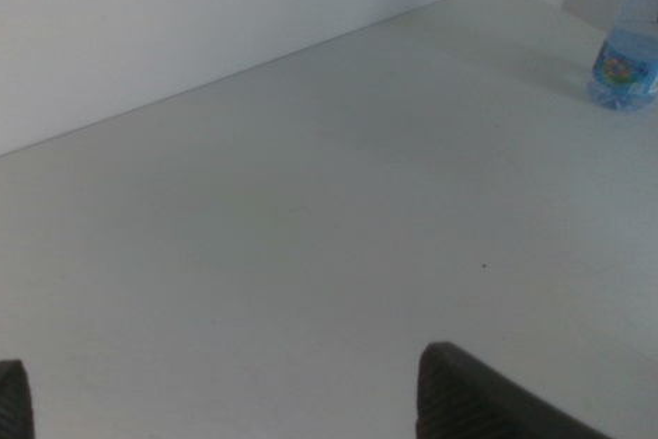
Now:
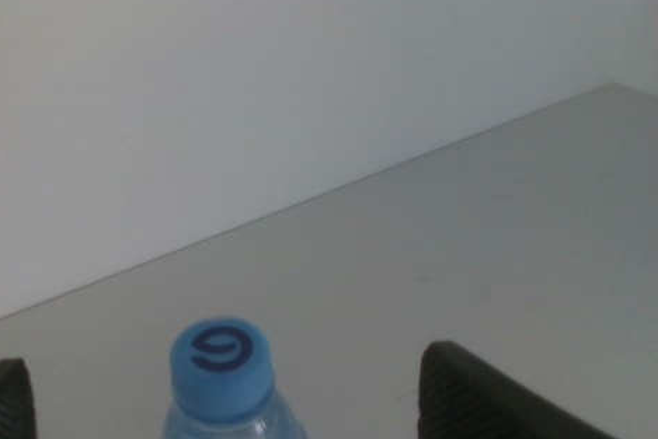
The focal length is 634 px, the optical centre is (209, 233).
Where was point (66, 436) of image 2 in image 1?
[66, 236]
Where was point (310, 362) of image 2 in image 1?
[234, 191]
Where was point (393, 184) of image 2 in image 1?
[313, 58]
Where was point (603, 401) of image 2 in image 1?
[420, 216]
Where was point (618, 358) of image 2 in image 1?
[438, 190]
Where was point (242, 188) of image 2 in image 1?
[192, 60]
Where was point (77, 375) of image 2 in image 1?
[70, 197]
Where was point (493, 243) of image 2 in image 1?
[376, 108]
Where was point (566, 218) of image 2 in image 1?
[434, 90]
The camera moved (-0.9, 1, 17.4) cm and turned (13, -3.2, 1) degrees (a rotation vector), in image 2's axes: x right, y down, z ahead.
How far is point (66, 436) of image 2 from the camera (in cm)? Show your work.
Same point in image 1: (66, 236)
Lens distortion: small
With the camera's turn undone = (66, 236) rotated by (-13, 3.2, -1) degrees = (101, 384)
Shift in y = 384 - 436 = -52 px
Pixels from centre = 384 - 233 = 151 px
Depth = (focal length × move down - pixels from centre × move ahead) / shift = (634 × 1 - 151 × 17.4) / (-52) = (634 - 2627.4) / (-52) = -1993.4 / (-52) = 38.3 cm
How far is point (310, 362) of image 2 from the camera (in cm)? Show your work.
Same point in image 1: (234, 191)
Lens distortion: small
With the camera's turn undone = (234, 191) rotated by (-13, 3.2, -1) degrees = (271, 335)
Shift in x = 271 - 310 = -39 px
Pixels from centre = 271 - 209 = 62 px
Depth = (focal length × move right - pixels from centre × move ahead) / shift = (634 × (-0.9) - 62 × 17.4) / (-39) = (-570.6 - 1078.8) / (-39) = -1649.4 / (-39) = 42.3 cm
